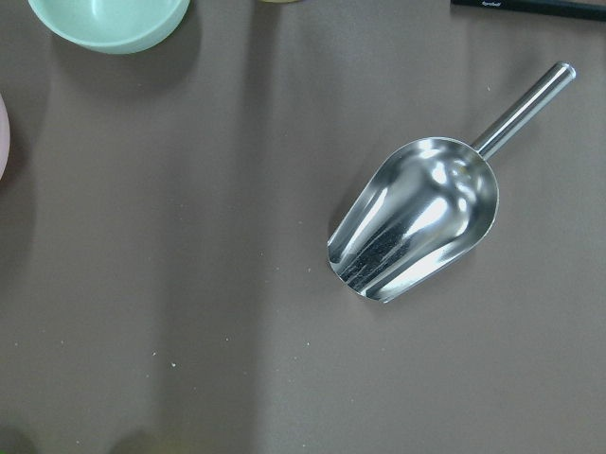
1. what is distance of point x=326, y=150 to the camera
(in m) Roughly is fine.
Looks like 0.38 m.
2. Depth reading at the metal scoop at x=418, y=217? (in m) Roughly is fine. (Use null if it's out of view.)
Estimated at 0.36 m.
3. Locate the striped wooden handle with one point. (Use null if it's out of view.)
null
